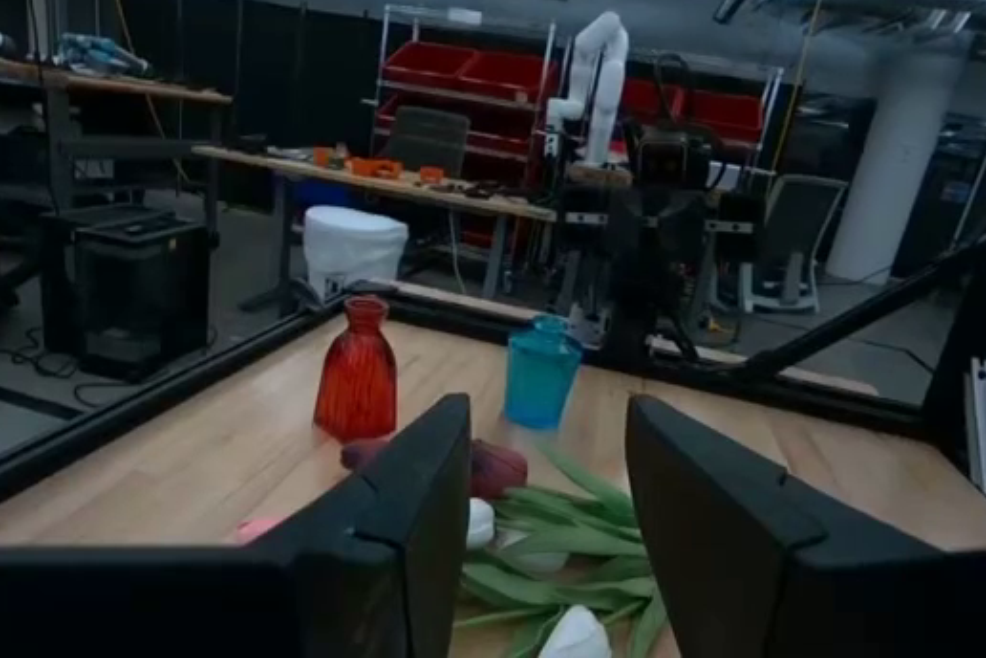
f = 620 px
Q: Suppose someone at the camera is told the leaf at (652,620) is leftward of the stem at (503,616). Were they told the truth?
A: No
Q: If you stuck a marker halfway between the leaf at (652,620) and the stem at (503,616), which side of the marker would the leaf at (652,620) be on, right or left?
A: Right
